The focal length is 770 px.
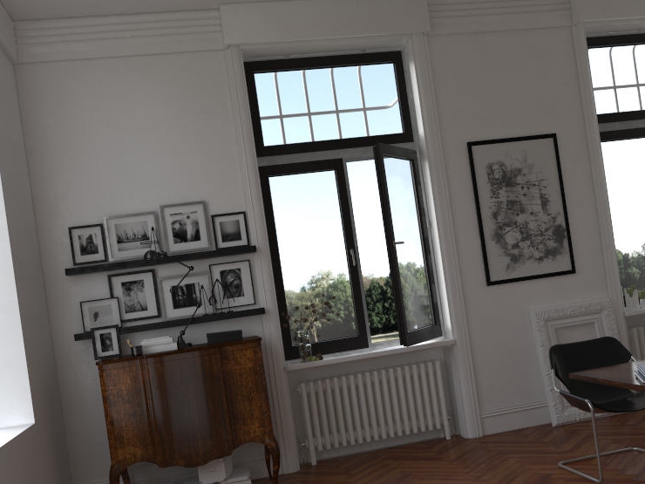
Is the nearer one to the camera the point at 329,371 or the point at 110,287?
the point at 110,287

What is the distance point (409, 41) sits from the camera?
710 centimetres

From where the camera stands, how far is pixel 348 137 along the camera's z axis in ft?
23.5

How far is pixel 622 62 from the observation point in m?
7.70

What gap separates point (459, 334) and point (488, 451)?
1.11 meters

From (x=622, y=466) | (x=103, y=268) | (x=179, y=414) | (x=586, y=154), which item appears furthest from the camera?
(x=586, y=154)

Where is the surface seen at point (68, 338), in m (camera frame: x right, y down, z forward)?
(-2.05, 0.79, 6.35)

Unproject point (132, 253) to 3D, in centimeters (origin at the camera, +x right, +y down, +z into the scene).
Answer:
(-155, 10, 646)

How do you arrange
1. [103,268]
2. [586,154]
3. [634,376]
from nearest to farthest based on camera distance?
[634,376] < [103,268] < [586,154]

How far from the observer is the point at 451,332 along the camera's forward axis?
6.90 meters

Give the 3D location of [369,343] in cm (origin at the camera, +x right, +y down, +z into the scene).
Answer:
(43, 92, 702)

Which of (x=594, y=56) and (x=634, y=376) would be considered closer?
(x=634, y=376)

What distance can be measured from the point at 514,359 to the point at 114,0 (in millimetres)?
4556

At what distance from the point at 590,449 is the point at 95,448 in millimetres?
3940

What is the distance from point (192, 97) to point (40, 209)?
154 centimetres

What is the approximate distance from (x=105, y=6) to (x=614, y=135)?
15.9 feet

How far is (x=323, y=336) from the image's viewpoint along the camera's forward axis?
6.97 meters

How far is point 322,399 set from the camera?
22.2 ft

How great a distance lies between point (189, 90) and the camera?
6687mm

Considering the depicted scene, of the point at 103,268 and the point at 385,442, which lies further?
the point at 385,442

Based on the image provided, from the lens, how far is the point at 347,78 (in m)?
7.22

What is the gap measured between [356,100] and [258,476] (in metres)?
3.47

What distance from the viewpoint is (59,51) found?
6520 mm
